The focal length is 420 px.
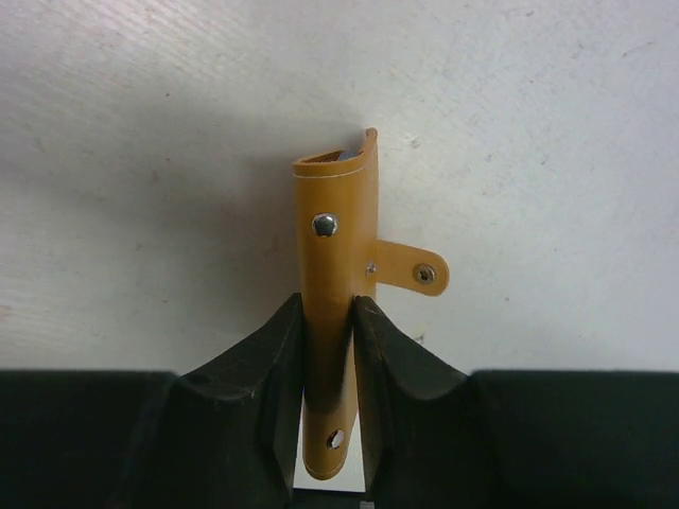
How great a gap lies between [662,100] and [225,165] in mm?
255

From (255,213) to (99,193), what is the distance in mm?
56

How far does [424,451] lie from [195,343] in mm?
146

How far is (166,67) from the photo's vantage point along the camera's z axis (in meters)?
0.141

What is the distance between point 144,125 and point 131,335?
83 mm

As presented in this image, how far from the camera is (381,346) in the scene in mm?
96

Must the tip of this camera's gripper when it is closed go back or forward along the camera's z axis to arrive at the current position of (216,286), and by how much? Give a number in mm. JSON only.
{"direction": "forward", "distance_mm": 26}

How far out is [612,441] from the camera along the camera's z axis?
30 mm

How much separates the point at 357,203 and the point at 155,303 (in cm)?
9.9

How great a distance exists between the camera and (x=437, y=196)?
0.204m

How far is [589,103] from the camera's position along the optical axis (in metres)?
0.222

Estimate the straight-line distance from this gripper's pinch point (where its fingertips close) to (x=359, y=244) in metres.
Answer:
0.031

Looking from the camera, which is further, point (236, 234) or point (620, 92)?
point (620, 92)

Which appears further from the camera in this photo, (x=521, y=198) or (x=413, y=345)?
(x=521, y=198)

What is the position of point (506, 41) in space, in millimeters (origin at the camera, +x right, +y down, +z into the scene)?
(78, -97, 189)

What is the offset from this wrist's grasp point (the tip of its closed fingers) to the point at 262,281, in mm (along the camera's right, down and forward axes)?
(-30, -6, 33)

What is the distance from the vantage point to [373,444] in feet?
0.294

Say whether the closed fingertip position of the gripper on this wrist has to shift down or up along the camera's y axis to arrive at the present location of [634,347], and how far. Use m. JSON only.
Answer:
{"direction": "down", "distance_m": 0.056}

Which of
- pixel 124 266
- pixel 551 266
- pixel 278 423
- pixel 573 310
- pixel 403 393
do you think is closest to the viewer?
pixel 403 393

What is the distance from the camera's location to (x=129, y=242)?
156mm

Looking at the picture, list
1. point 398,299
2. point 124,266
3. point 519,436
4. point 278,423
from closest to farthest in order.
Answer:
point 519,436 < point 278,423 < point 124,266 < point 398,299

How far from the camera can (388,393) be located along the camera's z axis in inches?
2.84

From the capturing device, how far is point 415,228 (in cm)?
20.5

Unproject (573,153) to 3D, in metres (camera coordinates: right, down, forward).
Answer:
(0.131, -0.055, 0.230)

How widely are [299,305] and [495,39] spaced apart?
0.151 meters

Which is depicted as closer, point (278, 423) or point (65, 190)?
point (278, 423)

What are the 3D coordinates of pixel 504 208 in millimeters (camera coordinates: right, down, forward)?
(90, -24, 224)
